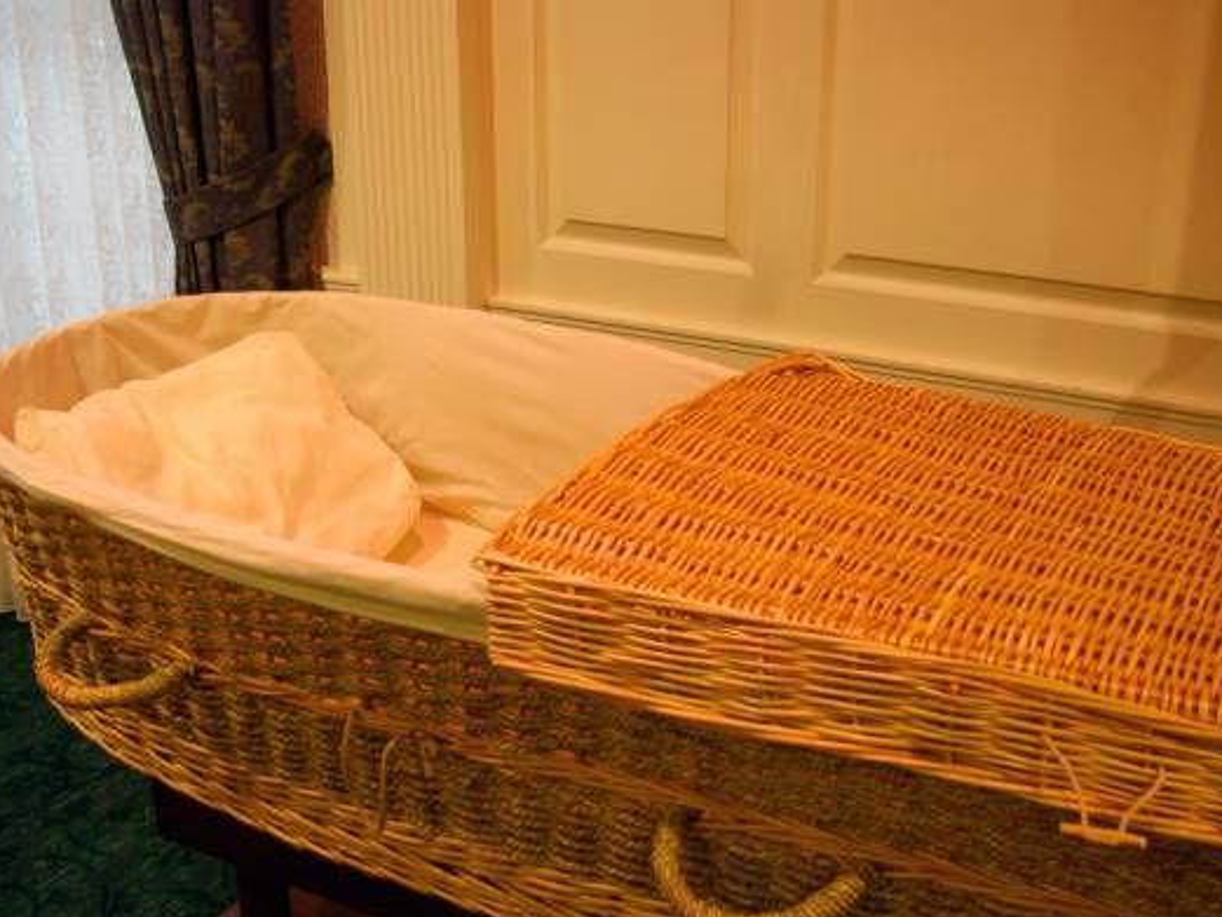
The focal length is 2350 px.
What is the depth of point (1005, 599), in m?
1.869
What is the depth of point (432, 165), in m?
3.085
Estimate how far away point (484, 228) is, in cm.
312.9
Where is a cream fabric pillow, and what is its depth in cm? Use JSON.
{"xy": [242, 449], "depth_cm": 260.3}
